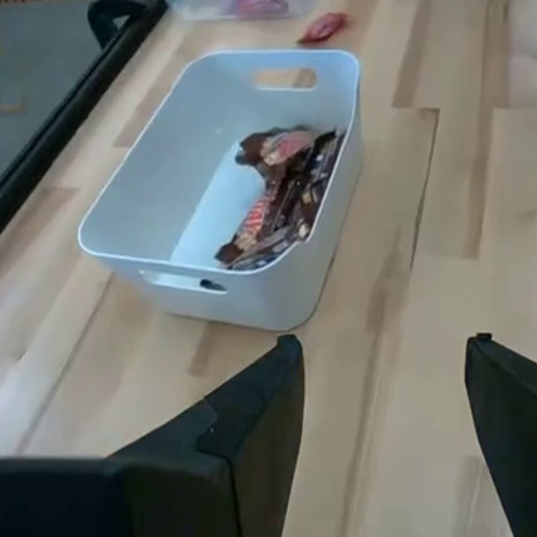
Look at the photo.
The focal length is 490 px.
am i left of the white tray near (160, 239)
Return a boolean.
False

Measured only along the gripper's pointing direction, how far away from the fingertips is the white tray near (160, 239) in centimeters? No need to be exact.
24cm.

